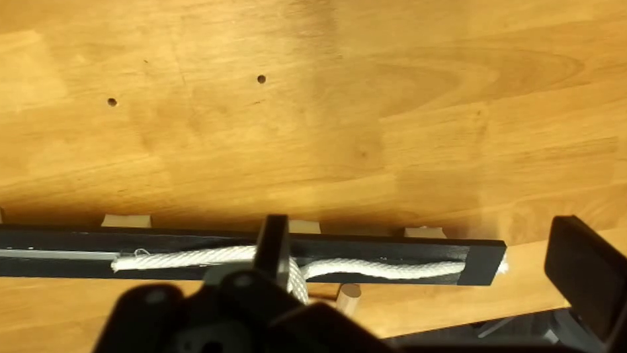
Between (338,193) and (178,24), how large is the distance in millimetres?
267

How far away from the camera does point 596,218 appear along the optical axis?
66.4cm

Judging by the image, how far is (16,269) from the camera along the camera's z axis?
1.832 feet

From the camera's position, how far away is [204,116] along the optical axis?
542 mm

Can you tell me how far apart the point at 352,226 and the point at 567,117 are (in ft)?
0.972

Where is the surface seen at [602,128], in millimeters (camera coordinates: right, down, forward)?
(357, -60, 588)

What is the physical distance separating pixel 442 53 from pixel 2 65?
45.2cm

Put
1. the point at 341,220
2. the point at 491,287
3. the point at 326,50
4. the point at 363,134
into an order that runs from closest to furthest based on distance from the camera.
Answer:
the point at 326,50
the point at 363,134
the point at 341,220
the point at 491,287

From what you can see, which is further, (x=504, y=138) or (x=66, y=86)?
(x=504, y=138)

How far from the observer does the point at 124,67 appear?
1.667 feet

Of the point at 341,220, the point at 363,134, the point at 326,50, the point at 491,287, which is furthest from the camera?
the point at 491,287

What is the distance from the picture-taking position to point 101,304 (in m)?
0.670

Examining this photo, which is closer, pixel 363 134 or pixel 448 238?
pixel 363 134

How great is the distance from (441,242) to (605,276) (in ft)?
1.578

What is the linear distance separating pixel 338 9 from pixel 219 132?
188mm

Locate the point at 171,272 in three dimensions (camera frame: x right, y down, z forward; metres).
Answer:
(-0.166, 0.113, 0.575)

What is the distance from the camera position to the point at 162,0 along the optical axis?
47.7 cm

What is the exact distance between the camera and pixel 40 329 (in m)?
0.686

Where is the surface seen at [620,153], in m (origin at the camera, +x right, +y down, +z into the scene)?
(0.394, -0.030, 0.610)

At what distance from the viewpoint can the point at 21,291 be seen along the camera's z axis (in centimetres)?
64.6

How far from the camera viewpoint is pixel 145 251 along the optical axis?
0.556 metres

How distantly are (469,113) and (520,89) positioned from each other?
2.49 inches

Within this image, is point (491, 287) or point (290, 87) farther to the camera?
point (491, 287)
